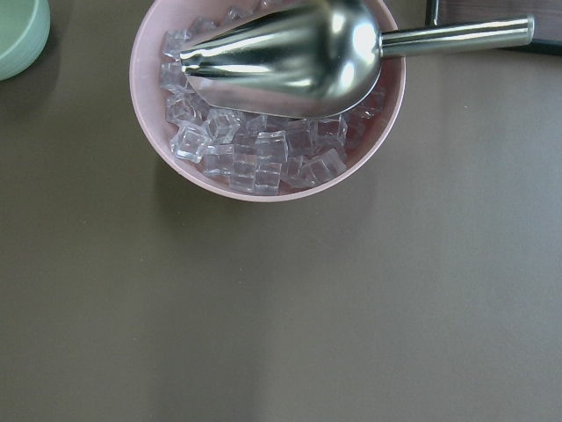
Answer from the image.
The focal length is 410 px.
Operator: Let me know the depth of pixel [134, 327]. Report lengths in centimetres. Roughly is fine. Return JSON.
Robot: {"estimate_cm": 36}
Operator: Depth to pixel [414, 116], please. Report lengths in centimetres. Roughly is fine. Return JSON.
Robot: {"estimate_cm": 39}
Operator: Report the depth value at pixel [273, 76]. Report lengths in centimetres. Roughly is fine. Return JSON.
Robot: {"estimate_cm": 29}
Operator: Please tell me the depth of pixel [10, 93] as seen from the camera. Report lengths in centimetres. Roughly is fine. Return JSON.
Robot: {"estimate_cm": 40}
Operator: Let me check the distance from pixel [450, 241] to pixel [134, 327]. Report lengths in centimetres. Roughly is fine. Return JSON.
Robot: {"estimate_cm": 29}
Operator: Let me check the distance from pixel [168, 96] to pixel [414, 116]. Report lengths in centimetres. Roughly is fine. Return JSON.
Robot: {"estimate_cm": 22}
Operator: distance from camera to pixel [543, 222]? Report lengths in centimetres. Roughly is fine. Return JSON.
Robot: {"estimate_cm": 37}
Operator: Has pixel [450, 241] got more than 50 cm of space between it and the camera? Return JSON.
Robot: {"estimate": false}
